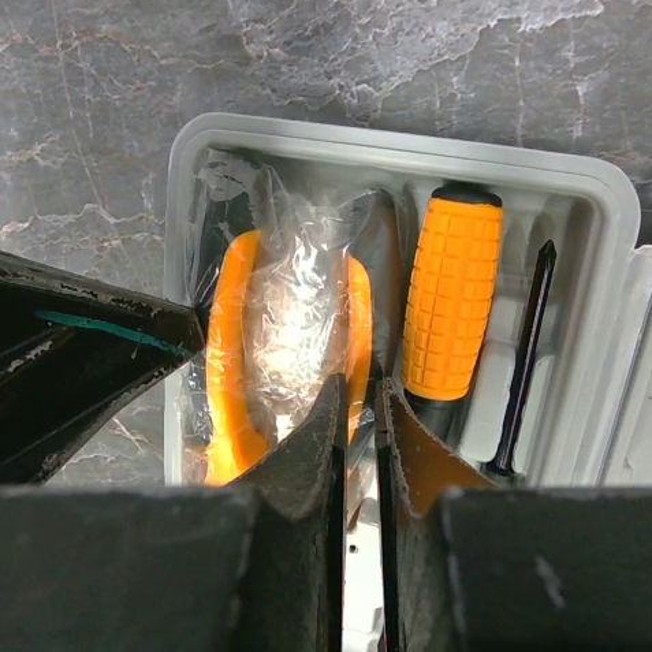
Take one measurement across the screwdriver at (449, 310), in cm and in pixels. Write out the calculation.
Real span ≈ 2.1 cm
Endpoints: (408, 304), (488, 317)
Apparent span = √((488 - 408)² + (317 - 304)²) = 81 px
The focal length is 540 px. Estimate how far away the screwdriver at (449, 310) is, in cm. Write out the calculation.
Depth = focal length × real span / apparent span = 540 × 2.1 / 81 = 14.0 cm
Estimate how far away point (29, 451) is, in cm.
11.1
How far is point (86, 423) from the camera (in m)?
0.121
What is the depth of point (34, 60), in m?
0.169
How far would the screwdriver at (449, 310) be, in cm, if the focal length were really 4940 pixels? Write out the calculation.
Depth = focal length × real span / apparent span = 4940 × 2.1 / 81 = 128.1 cm
